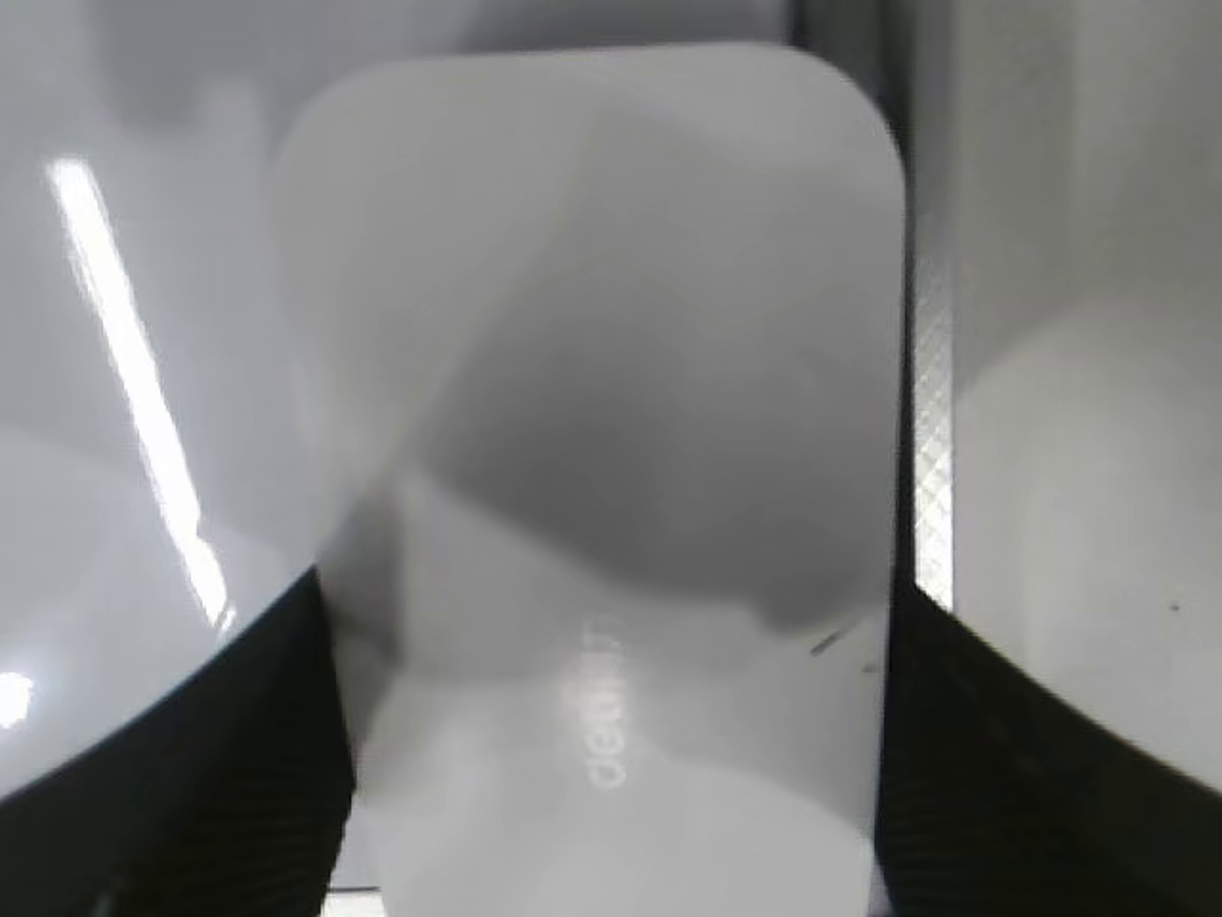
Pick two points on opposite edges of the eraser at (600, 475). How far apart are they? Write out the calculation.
Real size ≈ 5.2 cm
Endpoints: (377, 475), (894, 475)
Size in the image = 894 - 377 = 517 px
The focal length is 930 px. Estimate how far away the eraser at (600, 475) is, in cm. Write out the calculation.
Distance = focal length · real size / size in the image = 930 · 5.2 / 517 = 9.4 cm
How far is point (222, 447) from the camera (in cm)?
13.3
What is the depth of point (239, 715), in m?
0.084
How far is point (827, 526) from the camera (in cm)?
9.4
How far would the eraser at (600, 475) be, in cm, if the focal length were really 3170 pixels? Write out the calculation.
Distance = focal length · real size / size in the image = 3170 · 5.2 / 517 = 31.9 cm
